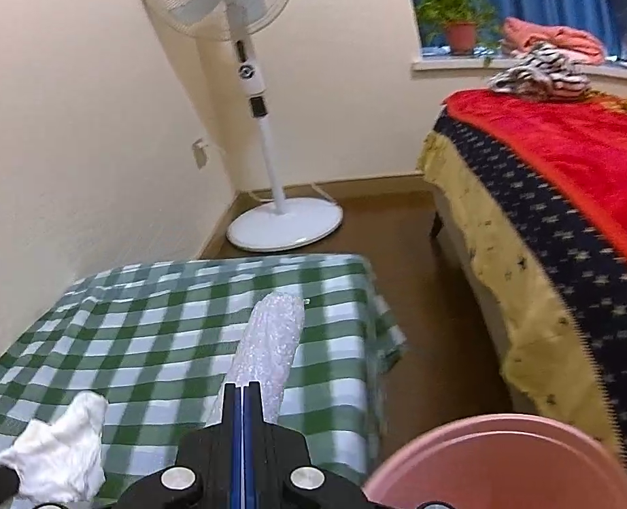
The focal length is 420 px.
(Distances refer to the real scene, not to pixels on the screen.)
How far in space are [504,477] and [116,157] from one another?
0.886 meters

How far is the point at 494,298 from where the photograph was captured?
0.651 meters

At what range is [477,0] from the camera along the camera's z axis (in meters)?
1.457

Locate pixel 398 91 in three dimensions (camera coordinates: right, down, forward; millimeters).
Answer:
(322, -590, 1421)

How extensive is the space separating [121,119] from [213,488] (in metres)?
0.942

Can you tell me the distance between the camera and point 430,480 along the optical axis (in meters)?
0.310

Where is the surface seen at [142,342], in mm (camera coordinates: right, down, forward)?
(-205, 105, 467)

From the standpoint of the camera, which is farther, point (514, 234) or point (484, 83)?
point (484, 83)

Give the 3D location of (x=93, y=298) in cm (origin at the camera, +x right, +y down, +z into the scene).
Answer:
(-32.1, 6.1, 55.1)

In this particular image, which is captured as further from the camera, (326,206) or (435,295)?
(326,206)

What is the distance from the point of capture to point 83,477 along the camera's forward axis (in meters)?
0.183

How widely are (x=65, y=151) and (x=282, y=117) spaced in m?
0.945

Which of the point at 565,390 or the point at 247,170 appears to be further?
the point at 247,170

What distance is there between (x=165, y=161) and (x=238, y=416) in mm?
1071

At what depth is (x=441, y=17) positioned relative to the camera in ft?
4.658

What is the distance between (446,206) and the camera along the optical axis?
1001 millimetres

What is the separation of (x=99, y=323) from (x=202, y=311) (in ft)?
0.501

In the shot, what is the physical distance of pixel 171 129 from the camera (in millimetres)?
1103

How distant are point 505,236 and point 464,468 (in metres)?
0.370

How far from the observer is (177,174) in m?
1.124

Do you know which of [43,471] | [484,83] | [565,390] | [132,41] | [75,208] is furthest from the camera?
[484,83]

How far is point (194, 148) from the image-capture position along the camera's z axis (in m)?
1.264

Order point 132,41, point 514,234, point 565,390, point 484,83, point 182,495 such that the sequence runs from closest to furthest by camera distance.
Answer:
point 182,495, point 565,390, point 514,234, point 132,41, point 484,83
